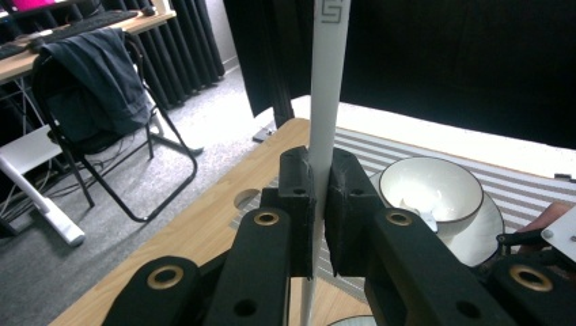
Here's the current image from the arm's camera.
Prompt: How far is point (4, 224) from me, looking through this camera?
A. 256cm B. 123cm
Response: B

Prompt: If you measured straight from point (420, 82) to point (29, 21) with a ruler, what would you get?
A. 191cm B. 103cm
Response: A

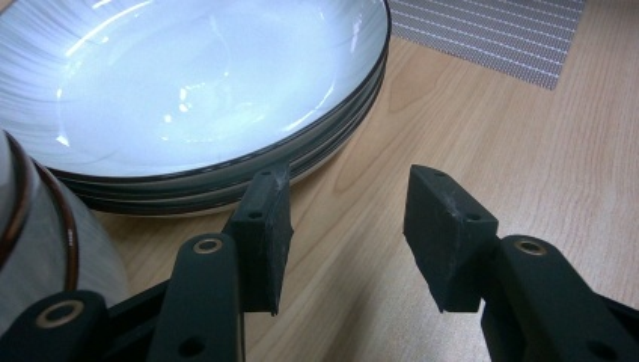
Prompt: How far is point (505, 312) from me, looking through this camera?
A. 10cm B. 6cm
Response: B

Prompt: If you measured straight from point (38, 233) to point (505, 312) with a ruler, what would you get?
A. 20cm B. 9cm
Response: B

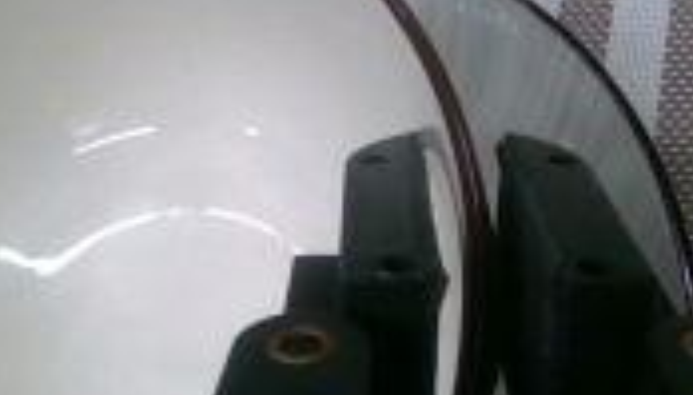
Prompt: How far is point (181, 221) from me, looking through this camera?
A. 4cm B. 2cm C. 18cm D. 9cm
Response: C

Prompt: If you measured straight from point (563, 373) to point (213, 285) with a ruler, what would you get?
A. 6cm B. 19cm C. 35cm D. 11cm
Response: D

